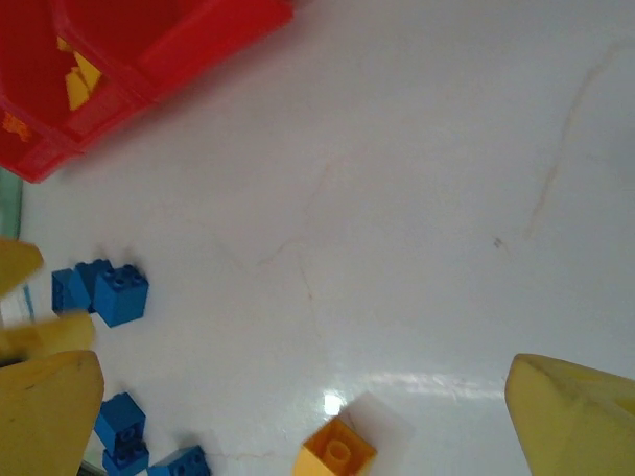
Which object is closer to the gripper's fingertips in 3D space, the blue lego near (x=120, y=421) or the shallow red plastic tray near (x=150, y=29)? shallow red plastic tray
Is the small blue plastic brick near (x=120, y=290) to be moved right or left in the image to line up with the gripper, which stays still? right
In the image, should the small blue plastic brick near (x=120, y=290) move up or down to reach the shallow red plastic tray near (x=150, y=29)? up
